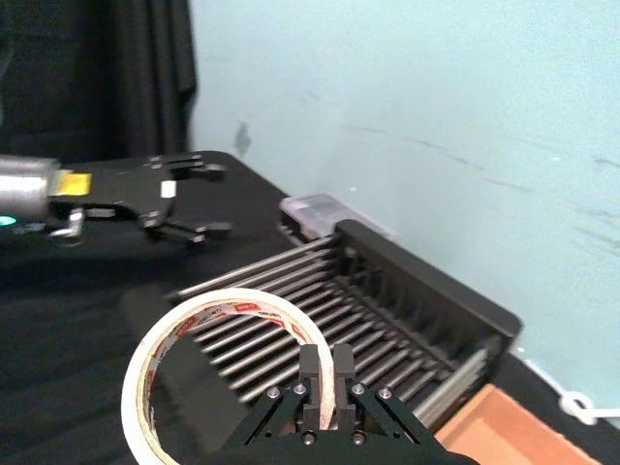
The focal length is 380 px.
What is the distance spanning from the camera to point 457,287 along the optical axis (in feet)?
1.182

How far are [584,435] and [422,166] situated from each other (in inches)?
12.27

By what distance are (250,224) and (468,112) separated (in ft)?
1.140

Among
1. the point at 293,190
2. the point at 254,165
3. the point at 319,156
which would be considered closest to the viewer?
the point at 319,156

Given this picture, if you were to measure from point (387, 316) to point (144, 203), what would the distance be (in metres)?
0.269

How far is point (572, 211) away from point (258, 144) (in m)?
0.582

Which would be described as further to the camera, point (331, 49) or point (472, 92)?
point (331, 49)

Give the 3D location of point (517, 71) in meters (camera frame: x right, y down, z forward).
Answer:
(0.191, -0.155, 0.351)

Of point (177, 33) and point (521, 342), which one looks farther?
point (177, 33)

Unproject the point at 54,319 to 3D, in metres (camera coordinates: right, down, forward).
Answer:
(-0.261, 0.082, 0.382)

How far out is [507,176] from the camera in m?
0.381

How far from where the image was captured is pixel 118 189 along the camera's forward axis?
0.342 meters

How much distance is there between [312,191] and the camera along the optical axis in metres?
0.661

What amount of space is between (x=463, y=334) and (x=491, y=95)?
0.235 metres

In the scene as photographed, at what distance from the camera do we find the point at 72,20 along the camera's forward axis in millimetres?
879

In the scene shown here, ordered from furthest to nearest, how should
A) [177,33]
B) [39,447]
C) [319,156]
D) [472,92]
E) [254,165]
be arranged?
[177,33] > [254,165] > [319,156] > [472,92] > [39,447]

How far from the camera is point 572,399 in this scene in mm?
353

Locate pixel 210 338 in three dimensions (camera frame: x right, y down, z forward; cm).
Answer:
(-9.9, 9.7, 36.9)

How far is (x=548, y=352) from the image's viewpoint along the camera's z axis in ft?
1.263

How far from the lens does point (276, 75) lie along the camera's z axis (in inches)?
26.63

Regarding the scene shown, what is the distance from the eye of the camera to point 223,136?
0.906m

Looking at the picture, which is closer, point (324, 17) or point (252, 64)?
point (324, 17)

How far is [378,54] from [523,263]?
1.005ft
